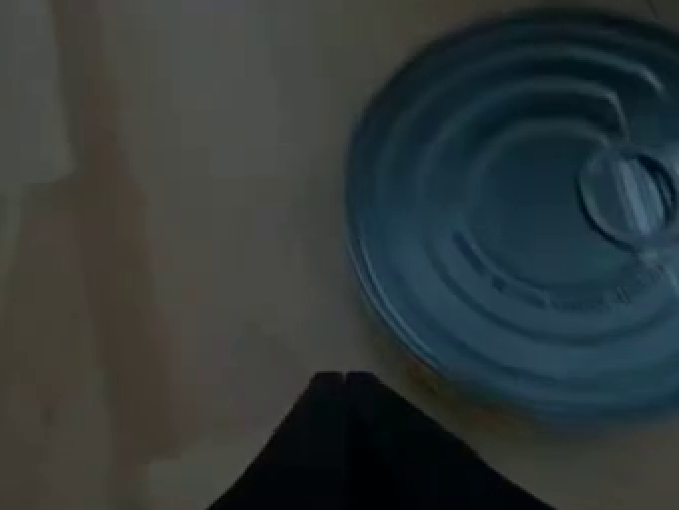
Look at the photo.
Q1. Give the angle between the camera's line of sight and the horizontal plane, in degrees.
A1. 69

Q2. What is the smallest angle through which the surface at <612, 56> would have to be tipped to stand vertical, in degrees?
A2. 77

